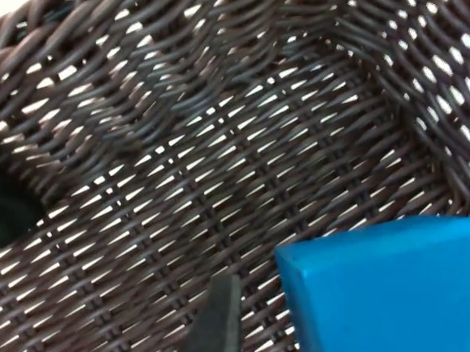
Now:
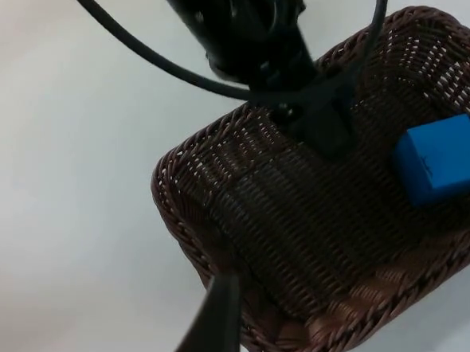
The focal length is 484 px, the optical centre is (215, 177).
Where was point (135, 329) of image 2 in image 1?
out of view
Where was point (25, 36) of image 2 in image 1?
out of view
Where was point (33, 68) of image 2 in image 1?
out of view
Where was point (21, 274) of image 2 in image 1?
out of view
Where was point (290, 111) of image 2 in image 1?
moved
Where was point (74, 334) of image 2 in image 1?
out of view
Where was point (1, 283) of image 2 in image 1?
out of view
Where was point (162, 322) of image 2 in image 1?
out of view
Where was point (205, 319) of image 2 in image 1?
on the gripper
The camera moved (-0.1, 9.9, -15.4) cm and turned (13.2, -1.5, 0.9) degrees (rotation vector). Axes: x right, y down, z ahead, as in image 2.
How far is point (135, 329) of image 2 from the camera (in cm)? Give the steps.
Match in image 1: out of view, so can't triangulate
Depth by eye ≈ 40.1 cm
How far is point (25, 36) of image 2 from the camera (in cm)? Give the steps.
Match in image 1: out of view, so can't triangulate
Depth by eye ≈ 51.0 cm
